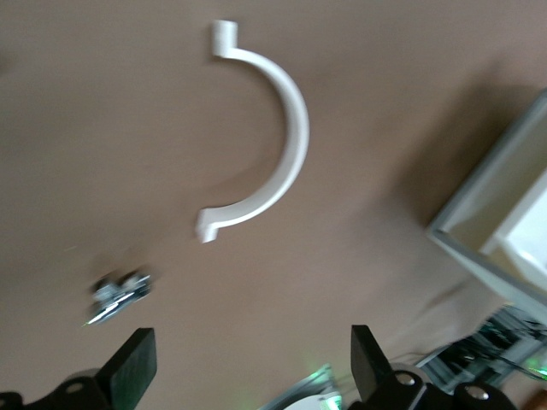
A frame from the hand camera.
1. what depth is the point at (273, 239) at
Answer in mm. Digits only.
391
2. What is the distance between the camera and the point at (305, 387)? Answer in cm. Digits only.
58.6
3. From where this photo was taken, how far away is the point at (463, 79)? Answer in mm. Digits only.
406
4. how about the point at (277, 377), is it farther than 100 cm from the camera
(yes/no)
No.
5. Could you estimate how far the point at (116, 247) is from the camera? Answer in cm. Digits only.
30.8
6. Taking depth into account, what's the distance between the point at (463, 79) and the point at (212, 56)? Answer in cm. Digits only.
31.8
